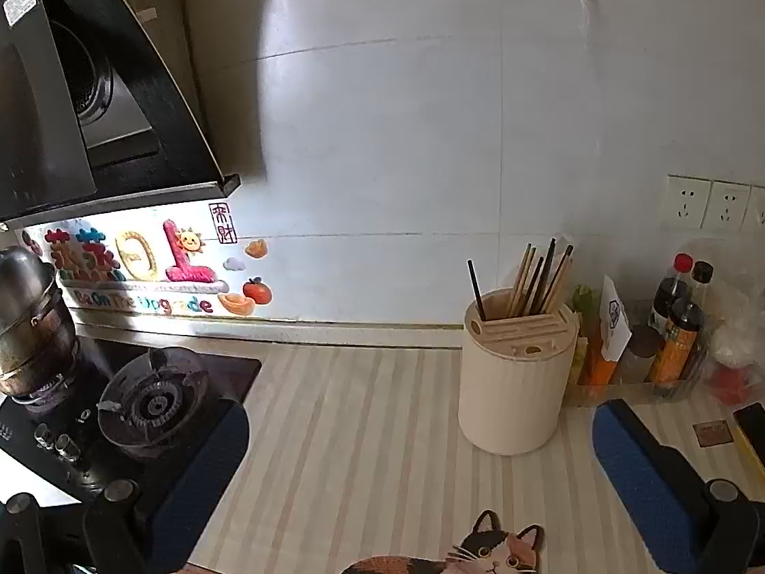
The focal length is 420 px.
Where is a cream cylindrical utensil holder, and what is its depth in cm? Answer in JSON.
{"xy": [514, 376], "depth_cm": 44.7}
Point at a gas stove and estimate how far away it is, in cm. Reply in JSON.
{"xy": [143, 404], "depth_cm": 59.6}
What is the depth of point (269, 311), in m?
0.755
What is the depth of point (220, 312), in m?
0.774
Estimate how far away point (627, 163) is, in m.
0.524
